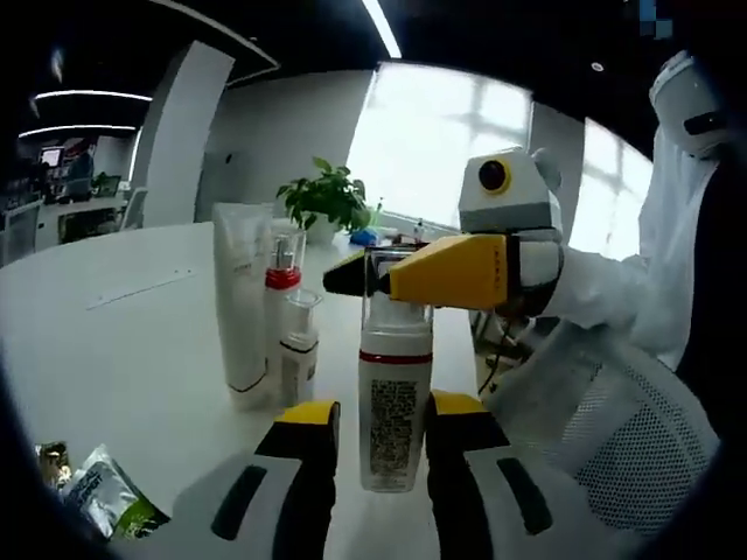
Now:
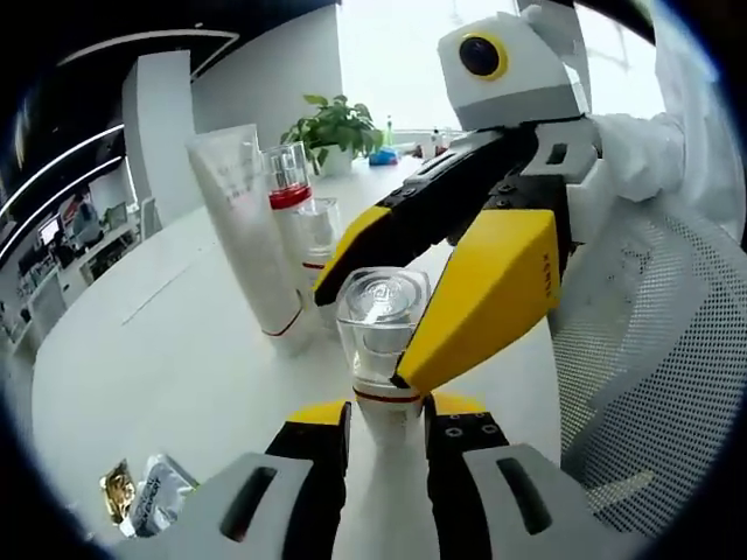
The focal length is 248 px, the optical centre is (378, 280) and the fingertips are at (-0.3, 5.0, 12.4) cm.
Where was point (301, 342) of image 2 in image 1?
[257, 400]
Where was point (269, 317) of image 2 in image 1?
[236, 375]
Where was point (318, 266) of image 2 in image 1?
[292, 348]
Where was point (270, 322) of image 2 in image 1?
[236, 379]
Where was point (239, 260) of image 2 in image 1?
[227, 320]
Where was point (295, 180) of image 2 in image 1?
[291, 265]
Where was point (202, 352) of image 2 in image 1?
[162, 375]
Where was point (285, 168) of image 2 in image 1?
[285, 253]
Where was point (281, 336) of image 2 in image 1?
[243, 393]
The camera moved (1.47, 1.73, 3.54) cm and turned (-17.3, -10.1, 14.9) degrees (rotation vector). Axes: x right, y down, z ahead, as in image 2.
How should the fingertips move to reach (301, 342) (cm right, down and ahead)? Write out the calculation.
Match in image 1: (257, 400)
Lens distortion: too large to triangulate
Depth ≈ 20.9 cm
Right of the camera ≈ -6.8 cm
Down from the camera ≈ 5.6 cm
From the fingertips = (right, down, depth) - fingertips = (-6.8, 5.6, 20.9) - (-0.3, 5.0, 12.4) = (-6.5, 0.6, 8.5) cm
Between the fingers? no
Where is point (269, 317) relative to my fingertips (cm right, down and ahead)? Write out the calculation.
Match in image 1: (236, 375)
Lens distortion: too large to triangulate
Depth ≈ 17.4 cm
Right of the camera ≈ -8.3 cm
Down from the camera ≈ 2.9 cm
From the fingertips = (right, down, depth) - fingertips = (-8.3, 2.9, 17.4) - (-0.3, 5.0, 12.4) = (-8.0, -2.1, 5.0) cm
Between the fingers? no
